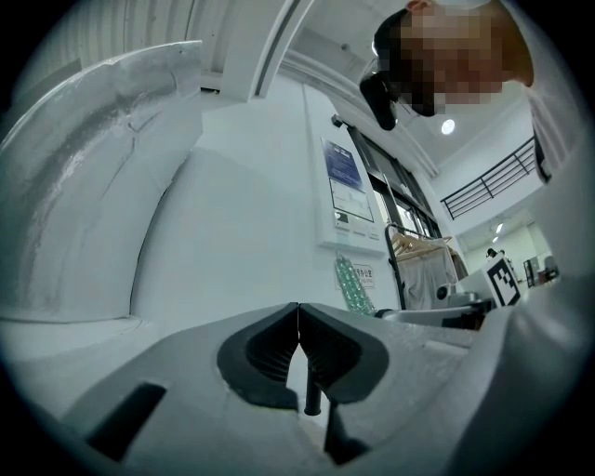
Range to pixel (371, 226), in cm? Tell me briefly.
The distance from the camera to pixel (371, 226) is 73.2 centimetres.
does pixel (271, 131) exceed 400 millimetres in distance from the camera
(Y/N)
Y
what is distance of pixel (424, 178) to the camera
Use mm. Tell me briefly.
From the viewpoint of this photo, pixel (424, 178) is 3829 millimetres away.
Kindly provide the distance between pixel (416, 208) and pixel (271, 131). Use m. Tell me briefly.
The direct distance between pixel (416, 208) and pixel (271, 131) works out to 3.149 metres.
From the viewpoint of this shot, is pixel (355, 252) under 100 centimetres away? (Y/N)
Y
